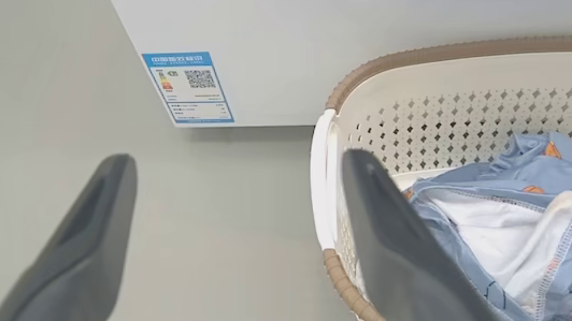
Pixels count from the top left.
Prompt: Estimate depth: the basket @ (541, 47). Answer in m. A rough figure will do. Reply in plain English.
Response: That's 0.39 m.

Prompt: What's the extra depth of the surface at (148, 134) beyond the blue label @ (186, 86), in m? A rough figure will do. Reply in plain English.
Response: I'd say 0.08 m.

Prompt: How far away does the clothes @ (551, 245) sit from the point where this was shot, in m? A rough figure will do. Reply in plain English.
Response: Around 0.35 m.

